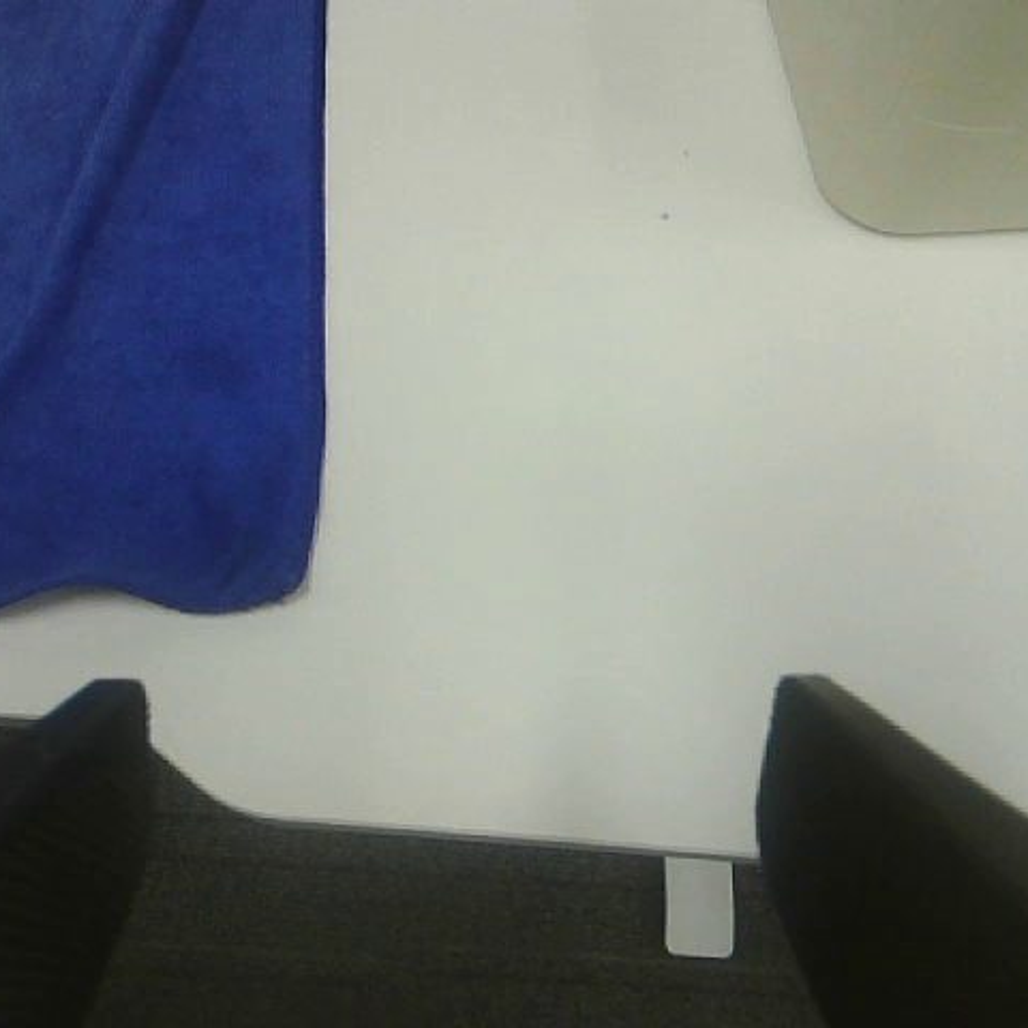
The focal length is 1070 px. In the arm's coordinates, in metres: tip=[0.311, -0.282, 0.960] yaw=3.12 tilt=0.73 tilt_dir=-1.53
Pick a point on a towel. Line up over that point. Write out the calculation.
Towel: at (48, 213)
Where the gripper would land: (480, 840)
Gap right in the picture ≈ -0.167 m
Gap up in the picture ≈ 0.235 m
Picture right, in the arm's axes = (cos(yaw), sin(yaw)) = (cos(3.12), sin(3.12)) = (-1.000, 0.022)
Picture up, in the arm's axes = (-sin(yaw), cos(yaw)) = (-0.022, -1.000)
Move = gap right × picture right + gap up × picture up = -0.167 × (-1.000, 0.022) + 0.235 × (-0.022, -1.000) = (0.162, -0.239) m
New position = tip + move = (0.311, -0.282) + (0.162, -0.239) = (0.473, -0.521) m
Length of the move = √(0.162² + (-0.239)²) = 0.289 m
Lined up before moving (within 0.02 m)? 0.289 ≥ 0.02, so no
